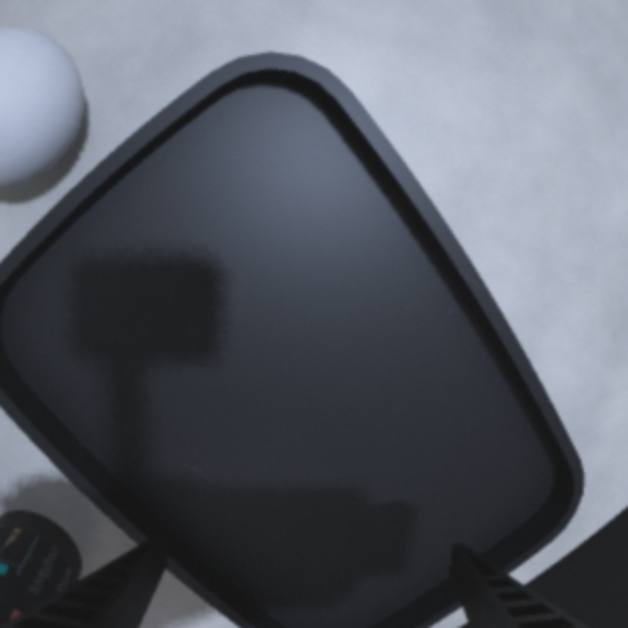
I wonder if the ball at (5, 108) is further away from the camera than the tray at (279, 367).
no
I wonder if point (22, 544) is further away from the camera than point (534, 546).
no
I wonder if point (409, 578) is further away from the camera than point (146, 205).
yes
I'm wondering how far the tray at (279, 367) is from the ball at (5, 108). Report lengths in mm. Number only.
135
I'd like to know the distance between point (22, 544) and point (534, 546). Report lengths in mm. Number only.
237
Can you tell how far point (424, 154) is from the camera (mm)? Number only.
191
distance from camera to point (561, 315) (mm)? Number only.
211
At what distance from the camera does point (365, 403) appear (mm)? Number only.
205
